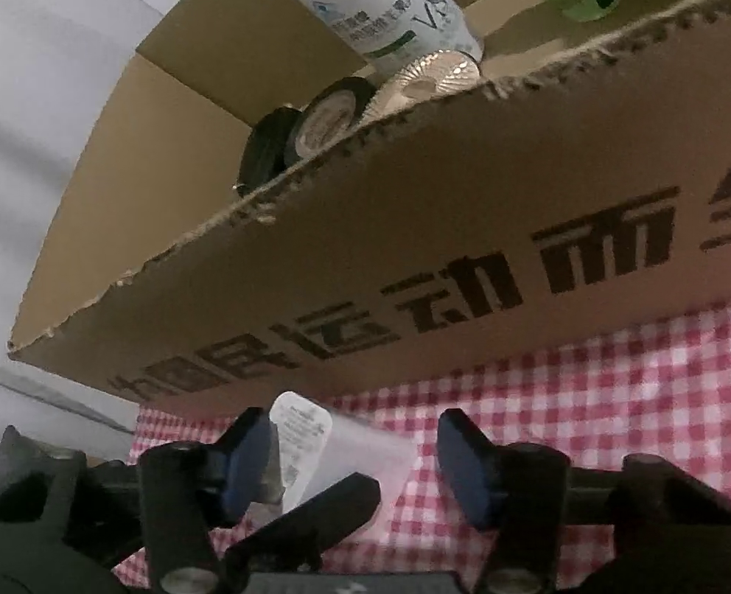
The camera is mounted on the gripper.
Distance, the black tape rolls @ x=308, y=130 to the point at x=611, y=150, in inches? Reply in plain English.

The point at x=611, y=150 lies at a distance from the black tape rolls @ x=308, y=130 of about 9 inches.

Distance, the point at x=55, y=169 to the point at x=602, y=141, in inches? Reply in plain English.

The point at x=602, y=141 lies at a distance from the point at x=55, y=169 of about 50 inches.

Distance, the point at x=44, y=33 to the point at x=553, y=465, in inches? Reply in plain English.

The point at x=553, y=465 lies at a distance from the point at x=44, y=33 of about 55 inches.

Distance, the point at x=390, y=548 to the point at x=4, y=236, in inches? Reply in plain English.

The point at x=4, y=236 lies at a distance from the point at x=390, y=548 of about 45 inches.

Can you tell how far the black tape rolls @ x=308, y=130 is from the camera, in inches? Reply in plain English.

The distance from the camera to the black tape rolls @ x=308, y=130 is 12 inches.

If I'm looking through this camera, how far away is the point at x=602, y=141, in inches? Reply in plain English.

Relative to the camera, the point at x=602, y=141 sits at a depth of 3 inches.

